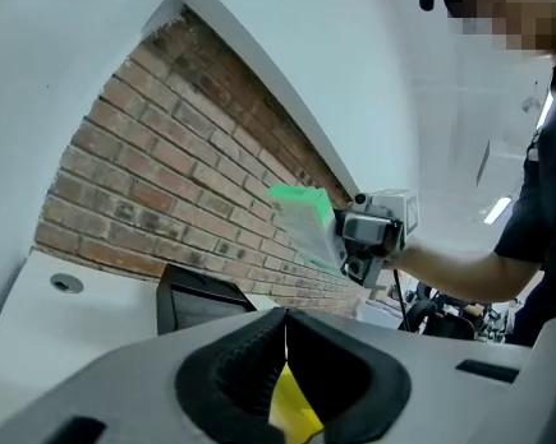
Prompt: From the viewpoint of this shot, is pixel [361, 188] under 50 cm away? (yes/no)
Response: no

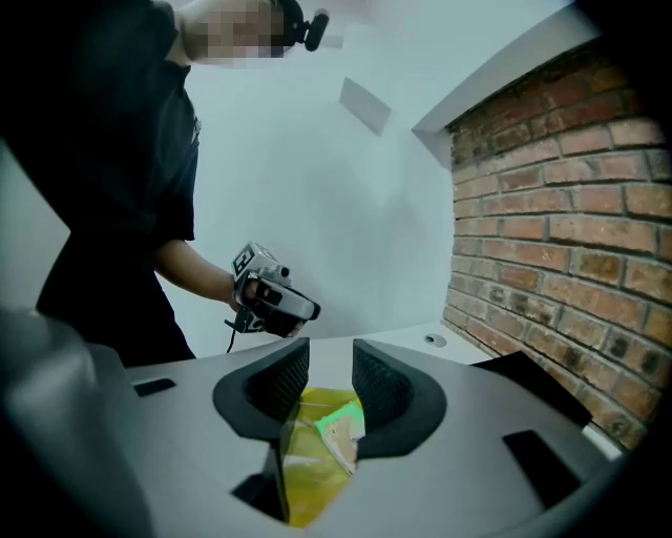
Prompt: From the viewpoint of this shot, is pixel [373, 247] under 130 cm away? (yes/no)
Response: yes

